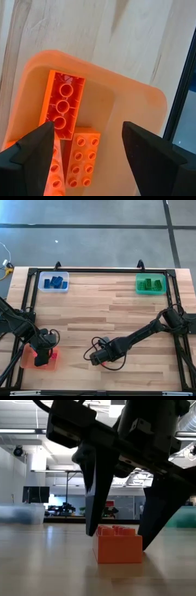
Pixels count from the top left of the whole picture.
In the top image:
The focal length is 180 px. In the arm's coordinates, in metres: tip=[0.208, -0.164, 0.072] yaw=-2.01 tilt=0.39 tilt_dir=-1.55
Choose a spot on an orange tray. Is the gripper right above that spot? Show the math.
Orange tray: pixel (139, 93)
Where the gripper would land: (63, 108)
Error right in the image ≈ 0.112 m
Error up in the image ≈ 0.005 m
Image right, in the arm's axes = (cos(yaw), sin(yaw)) = (cos(-2.01), sin(-2.01)) = (-0.425, -0.905)
Image up, in the arm's axes = (-sin(yaw), cos(yaw)) = (0.905, -0.425)
Move = error right × image right + error up × image up = 0.112 × (-0.425, -0.905) + 0.005 × (0.905, -0.425) = (-0.043, -0.103) m
Goal = tip + move = (0.208, -0.164) + (-0.043, -0.103) = (0.165, -0.267) m
Length of the move = √((-0.043)² + (-0.103)²) = 0.112 m
Lined up (within 0.02 m)? 0.112 ≥ 0.02, so no
